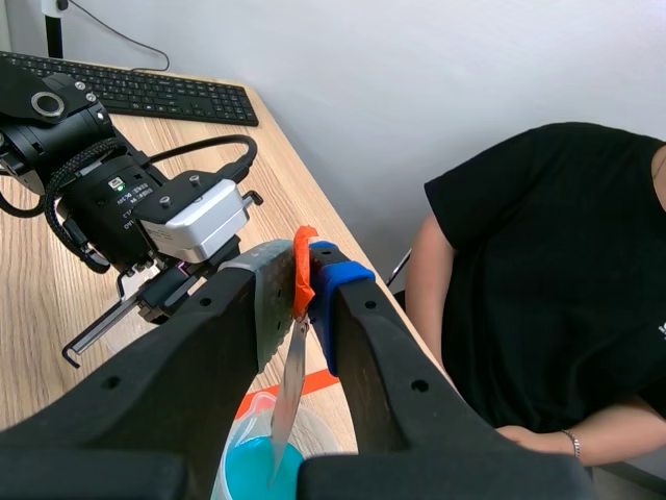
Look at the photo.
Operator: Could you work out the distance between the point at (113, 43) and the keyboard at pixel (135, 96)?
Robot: about 306mm
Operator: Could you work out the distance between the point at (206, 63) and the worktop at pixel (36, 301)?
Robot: about 638mm
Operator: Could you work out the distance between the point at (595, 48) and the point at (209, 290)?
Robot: about 873mm
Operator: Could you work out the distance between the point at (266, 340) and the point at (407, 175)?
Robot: about 864mm
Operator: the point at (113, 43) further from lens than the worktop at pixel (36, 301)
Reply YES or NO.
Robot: YES
